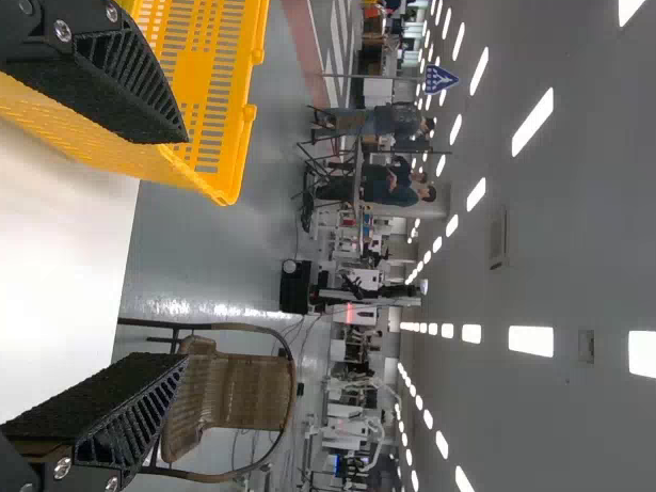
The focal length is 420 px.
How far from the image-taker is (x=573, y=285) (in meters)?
3.489

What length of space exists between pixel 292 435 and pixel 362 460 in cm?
228.7

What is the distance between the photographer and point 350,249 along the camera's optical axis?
7.470m

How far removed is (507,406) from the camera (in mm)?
4765

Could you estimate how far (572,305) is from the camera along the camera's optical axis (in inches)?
137.04

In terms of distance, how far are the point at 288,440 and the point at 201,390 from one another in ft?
14.767

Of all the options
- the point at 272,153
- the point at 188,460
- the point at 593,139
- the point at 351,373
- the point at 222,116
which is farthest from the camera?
the point at 351,373

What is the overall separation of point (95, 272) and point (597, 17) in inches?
169.41

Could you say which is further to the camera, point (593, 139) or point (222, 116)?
point (593, 139)

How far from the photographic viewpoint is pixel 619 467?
2689mm

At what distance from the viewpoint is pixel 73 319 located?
0.543m

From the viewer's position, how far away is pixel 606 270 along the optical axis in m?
3.018

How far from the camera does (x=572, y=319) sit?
3.462 m

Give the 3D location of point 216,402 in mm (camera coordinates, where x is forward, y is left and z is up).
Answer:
(1777, 472, -664)

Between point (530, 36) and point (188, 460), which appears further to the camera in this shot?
point (530, 36)

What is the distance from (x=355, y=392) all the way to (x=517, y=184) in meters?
5.121

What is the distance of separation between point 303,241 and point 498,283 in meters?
2.605

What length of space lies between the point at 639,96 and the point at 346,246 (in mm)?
5120

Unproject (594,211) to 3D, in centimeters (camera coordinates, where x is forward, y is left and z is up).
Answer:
(325.1, -210.2, 27.0)

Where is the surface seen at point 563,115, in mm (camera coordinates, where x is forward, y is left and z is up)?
(3924, -2240, 1240)

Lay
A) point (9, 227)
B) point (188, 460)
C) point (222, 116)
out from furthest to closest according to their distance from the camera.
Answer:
1. point (188, 460)
2. point (222, 116)
3. point (9, 227)

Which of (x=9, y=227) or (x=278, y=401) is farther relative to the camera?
(x=278, y=401)

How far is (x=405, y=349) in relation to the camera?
834.7 centimetres
